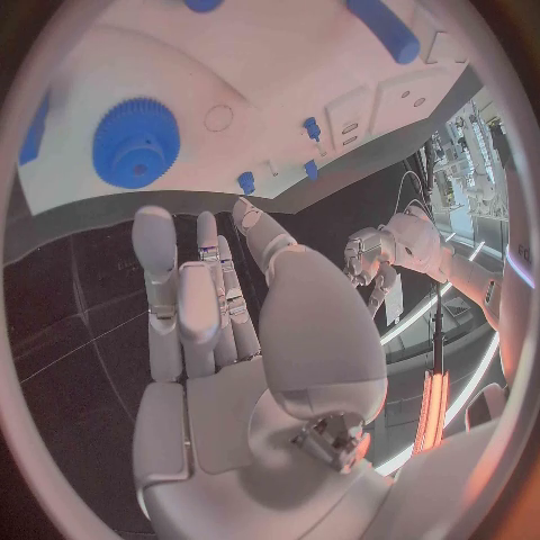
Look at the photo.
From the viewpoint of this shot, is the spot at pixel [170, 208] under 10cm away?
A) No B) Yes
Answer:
A
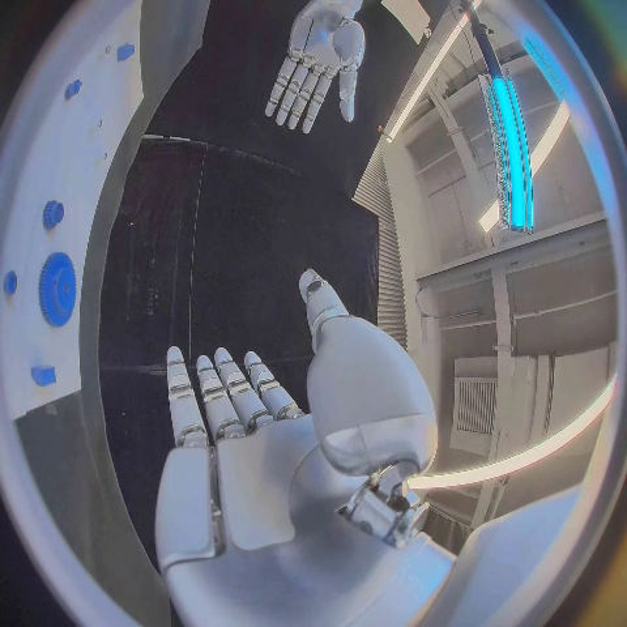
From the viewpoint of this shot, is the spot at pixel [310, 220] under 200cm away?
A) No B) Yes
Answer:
B
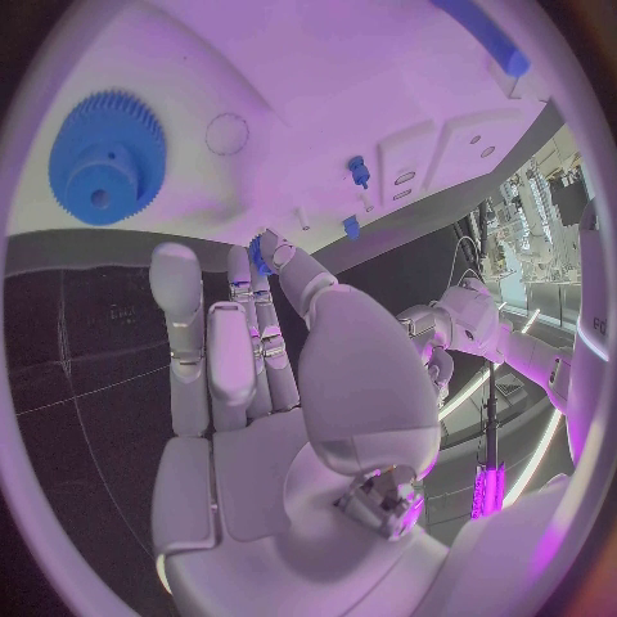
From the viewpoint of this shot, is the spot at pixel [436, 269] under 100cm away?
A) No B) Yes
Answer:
B
